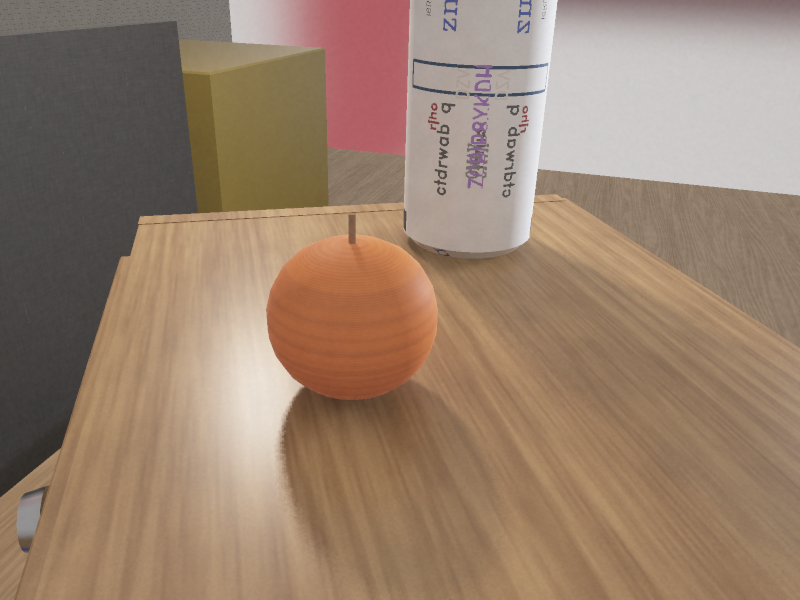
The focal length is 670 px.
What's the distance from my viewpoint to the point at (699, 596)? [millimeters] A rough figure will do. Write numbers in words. One hundred sixty-five millimetres
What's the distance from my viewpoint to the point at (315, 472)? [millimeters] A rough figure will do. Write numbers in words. Two hundred two millimetres
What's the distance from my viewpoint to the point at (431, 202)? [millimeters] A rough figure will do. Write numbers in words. Three hundred forty-eight millimetres
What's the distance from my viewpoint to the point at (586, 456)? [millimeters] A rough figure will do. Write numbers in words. Two hundred thirteen millimetres
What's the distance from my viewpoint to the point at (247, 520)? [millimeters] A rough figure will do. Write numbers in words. One hundred eighty-four millimetres
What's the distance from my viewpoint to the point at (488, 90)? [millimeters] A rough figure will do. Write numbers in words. Three hundred sixteen millimetres
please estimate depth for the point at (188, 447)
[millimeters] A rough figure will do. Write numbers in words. Two hundred twelve millimetres
